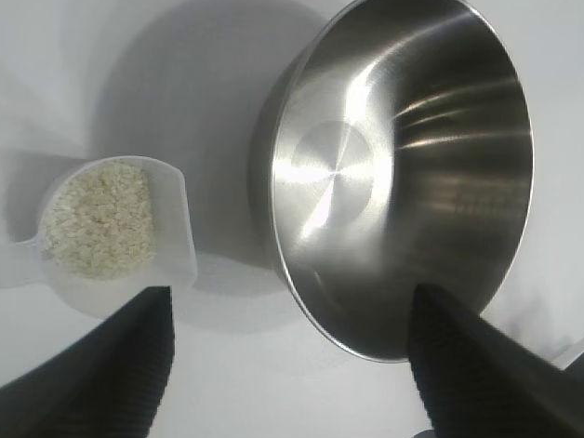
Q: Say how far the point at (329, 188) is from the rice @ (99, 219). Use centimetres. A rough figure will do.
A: Approximately 16 cm.
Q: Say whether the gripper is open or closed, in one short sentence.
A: The gripper is open.
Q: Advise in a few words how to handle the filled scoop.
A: Grip the handle and keep it level.
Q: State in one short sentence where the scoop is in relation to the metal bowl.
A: The scoop is next to the metal bowl, on its left.
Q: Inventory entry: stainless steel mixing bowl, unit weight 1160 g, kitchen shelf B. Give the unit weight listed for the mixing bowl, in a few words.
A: 1160 g
